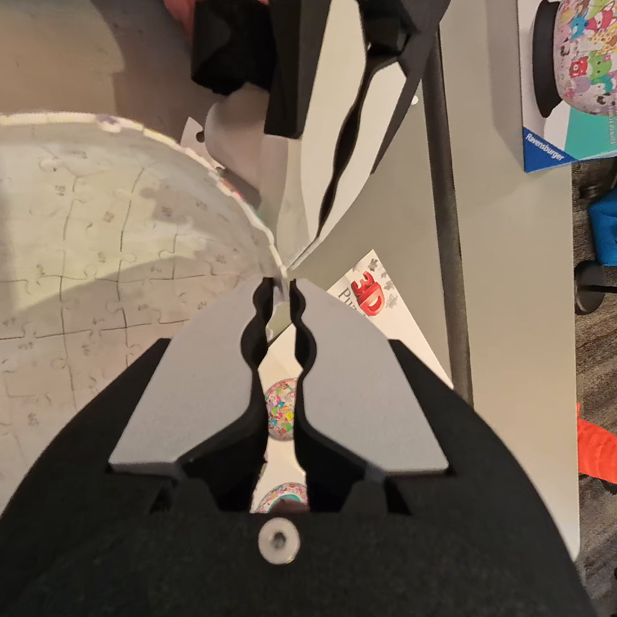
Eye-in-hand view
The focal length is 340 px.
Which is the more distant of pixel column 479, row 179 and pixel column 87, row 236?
pixel column 479, row 179
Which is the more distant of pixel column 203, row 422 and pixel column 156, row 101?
pixel column 156, row 101
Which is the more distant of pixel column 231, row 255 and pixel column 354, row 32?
pixel column 231, row 255
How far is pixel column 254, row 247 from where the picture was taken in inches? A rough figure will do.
5 inches
